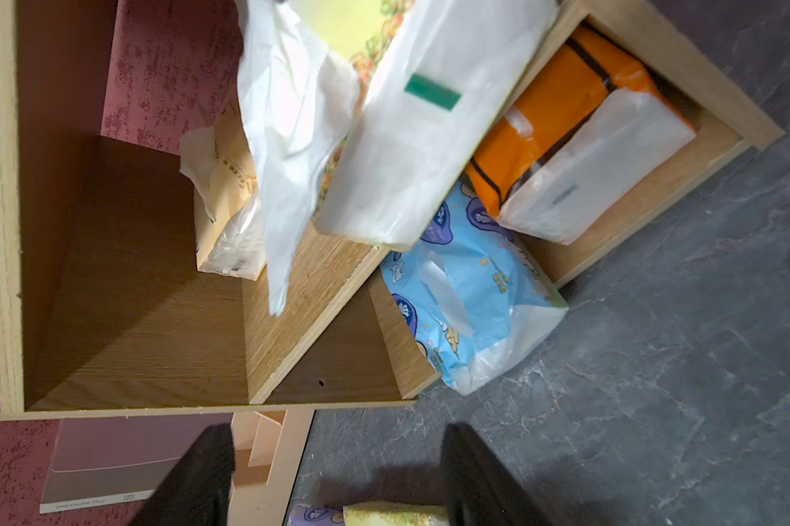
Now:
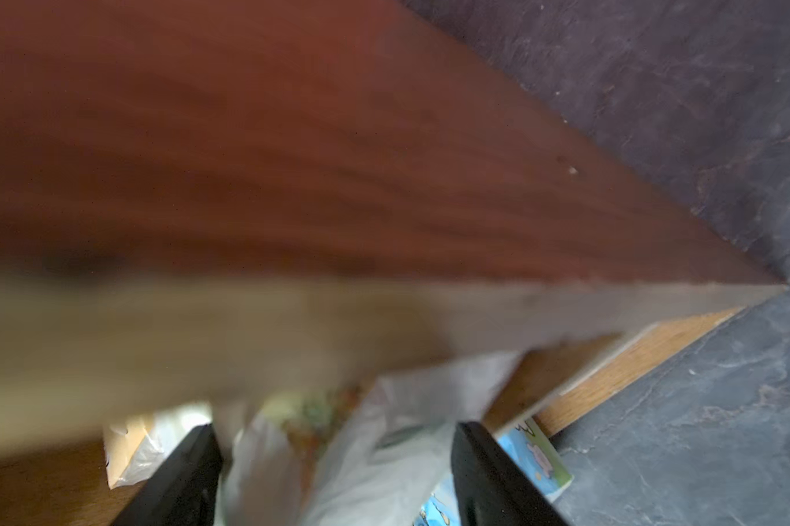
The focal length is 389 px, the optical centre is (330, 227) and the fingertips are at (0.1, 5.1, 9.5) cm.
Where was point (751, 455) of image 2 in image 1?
[754, 273]
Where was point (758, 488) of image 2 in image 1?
[757, 301]
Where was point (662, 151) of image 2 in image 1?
[701, 22]
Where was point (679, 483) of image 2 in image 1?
[686, 311]
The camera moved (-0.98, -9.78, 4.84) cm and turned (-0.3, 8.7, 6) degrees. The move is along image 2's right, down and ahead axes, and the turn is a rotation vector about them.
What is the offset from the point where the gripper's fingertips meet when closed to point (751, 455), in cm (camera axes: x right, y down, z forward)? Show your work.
In image 1: (754, 273)
Lens distortion: small
With the camera's turn undone = (754, 273) rotated by (0.3, -8.7, -6) degrees = (644, 229)
Shift in y = 229 - 455 = -226 px
Pixels from centre = 229 - 227 = 2 px
Depth = (focal length · move down - pixels from centre · move ahead) / shift = (389 · (-9.78) - 2 · 4.84) / (-226) = (-3804.42 - 9.68) / (-226) = -3814.1 / (-226) = 16.9 cm
Right of the camera ≈ 18.3 cm
Down from the camera ≈ 9.3 cm
From the fingertips = (right, down, depth) - fingertips = (18.3, 9.3, 16.9) - (0.1, 5.1, 9.5) = (18.2, 4.2, 7.4) cm
Between the fingers? no
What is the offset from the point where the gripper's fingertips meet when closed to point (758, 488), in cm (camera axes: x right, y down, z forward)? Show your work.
In image 1: (757, 301)
Lens distortion: small
With the camera's turn undone = (757, 301) rotated by (0.3, -8.7, -6) degrees = (649, 253)
Shift in y = 253 - 488 = -235 px
Pixels from centre = 253 - 227 = 26 px
Depth = (focal length · move down - pixels from centre · move ahead) / shift = (389 · (-9.78) - 26 · 4.84) / (-235) = (-3804.42 - 125.84) / (-235) = -3930.26 / (-235) = 16.7 cm
Right of the camera ≈ 18.4 cm
Down from the camera ≈ 10.5 cm
From the fingertips = (right, down, depth) - fingertips = (18.4, 10.5, 16.7) - (0.1, 5.1, 9.5) = (18.3, 5.4, 7.2) cm
Between the fingers? no
